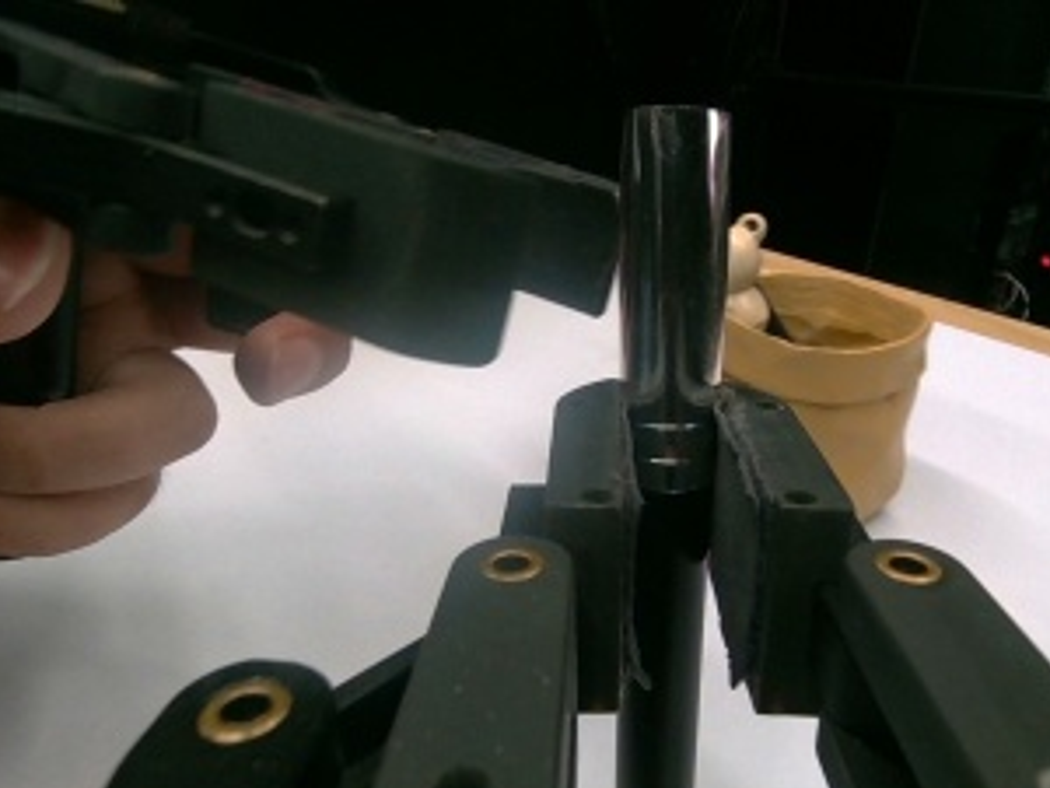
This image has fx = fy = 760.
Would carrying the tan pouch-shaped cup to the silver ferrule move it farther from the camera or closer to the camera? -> Closer.
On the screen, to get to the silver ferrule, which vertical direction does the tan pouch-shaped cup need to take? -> Up.
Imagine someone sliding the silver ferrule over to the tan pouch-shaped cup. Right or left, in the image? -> Right.
